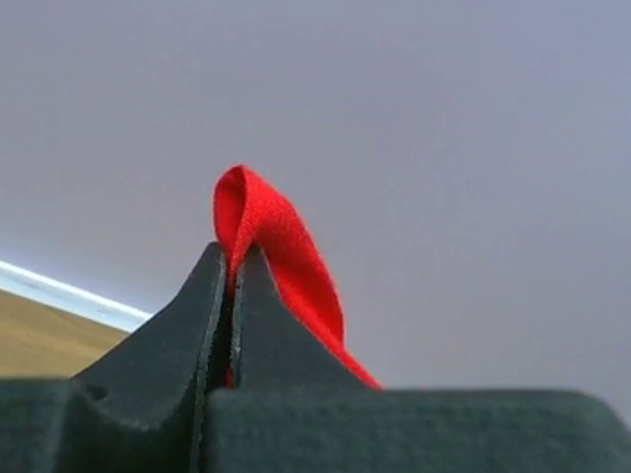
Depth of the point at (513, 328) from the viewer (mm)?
Somewhere near 809 millimeters.
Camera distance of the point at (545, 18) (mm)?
I'd estimate 557 millimeters.
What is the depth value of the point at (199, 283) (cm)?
12.0 centimeters or so.
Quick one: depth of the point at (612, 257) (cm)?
Approximately 74.2 centimeters.
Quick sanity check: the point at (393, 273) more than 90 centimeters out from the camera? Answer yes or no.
no
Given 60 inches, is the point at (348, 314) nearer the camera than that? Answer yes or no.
yes
